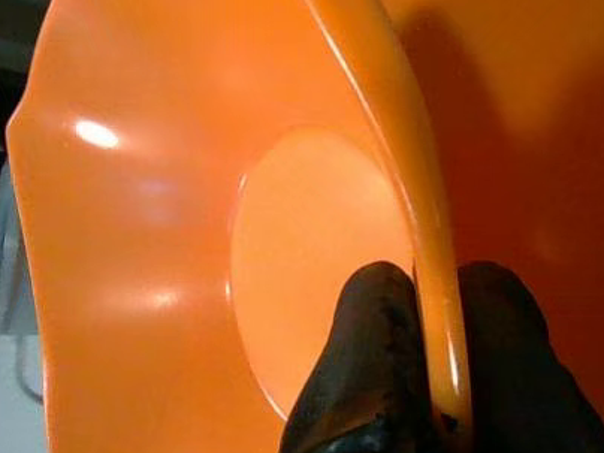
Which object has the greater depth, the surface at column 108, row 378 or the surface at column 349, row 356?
My answer is the surface at column 108, row 378.
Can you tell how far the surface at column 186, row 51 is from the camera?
Depth: 6.6 inches.
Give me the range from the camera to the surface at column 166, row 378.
The surface at column 166, row 378 sits about 8.0 inches away.
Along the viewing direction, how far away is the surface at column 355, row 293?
Its depth is about 3.2 inches.
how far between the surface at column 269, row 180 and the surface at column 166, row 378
approx 3.0 inches
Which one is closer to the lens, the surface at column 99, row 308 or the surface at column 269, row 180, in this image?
The surface at column 269, row 180 is nearer the lens.
